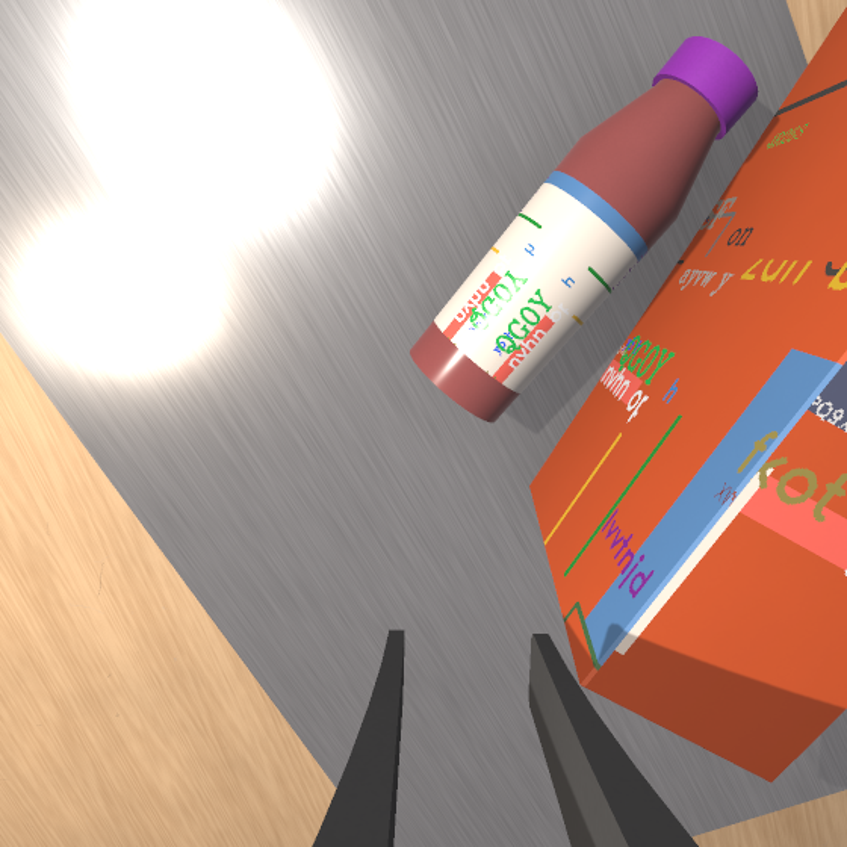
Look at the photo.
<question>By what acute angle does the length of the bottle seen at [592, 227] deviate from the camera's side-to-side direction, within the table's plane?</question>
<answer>51 degrees</answer>
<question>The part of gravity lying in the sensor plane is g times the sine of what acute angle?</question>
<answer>18 degrees</answer>
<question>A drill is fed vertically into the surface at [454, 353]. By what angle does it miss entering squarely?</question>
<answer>26 degrees</answer>
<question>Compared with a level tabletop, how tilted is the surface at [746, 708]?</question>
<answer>0 degrees</answer>
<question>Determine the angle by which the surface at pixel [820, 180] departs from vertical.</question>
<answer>0 degrees</answer>
